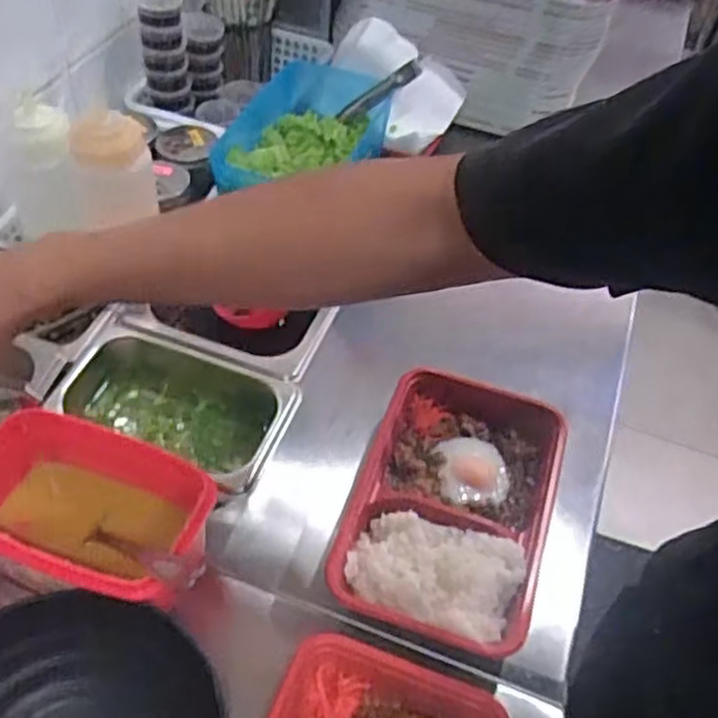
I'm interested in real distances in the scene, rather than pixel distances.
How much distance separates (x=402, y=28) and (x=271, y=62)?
6.98 inches

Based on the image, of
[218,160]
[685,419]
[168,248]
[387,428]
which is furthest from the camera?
[685,419]

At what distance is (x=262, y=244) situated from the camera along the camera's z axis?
41.8cm

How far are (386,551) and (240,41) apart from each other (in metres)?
0.636

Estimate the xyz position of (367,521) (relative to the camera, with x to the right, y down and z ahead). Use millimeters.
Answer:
(6, 120, 564)

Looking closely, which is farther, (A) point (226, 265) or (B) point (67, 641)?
(B) point (67, 641)

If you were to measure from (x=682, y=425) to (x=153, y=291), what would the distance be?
4.746 ft

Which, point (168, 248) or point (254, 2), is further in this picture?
point (254, 2)

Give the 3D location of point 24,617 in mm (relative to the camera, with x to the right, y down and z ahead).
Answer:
(-208, 161, 475)

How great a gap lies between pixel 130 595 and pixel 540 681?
0.286 meters

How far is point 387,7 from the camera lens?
867 millimetres

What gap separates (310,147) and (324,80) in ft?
0.307

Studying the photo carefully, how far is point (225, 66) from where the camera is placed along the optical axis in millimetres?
888

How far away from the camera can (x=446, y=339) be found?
0.732m

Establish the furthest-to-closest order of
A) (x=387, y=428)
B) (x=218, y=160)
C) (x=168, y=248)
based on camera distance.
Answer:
1. (x=218, y=160)
2. (x=387, y=428)
3. (x=168, y=248)

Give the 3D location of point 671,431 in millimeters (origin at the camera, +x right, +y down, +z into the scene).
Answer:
(664, 155, 1617)

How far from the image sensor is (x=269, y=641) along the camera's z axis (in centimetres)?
64.4

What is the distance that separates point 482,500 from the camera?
1.925 ft

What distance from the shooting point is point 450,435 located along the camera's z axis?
0.633 meters

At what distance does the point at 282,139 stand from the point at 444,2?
261 mm

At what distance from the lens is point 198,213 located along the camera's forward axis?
1.379 ft

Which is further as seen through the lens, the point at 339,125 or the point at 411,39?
the point at 411,39

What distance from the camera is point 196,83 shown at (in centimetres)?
86.3
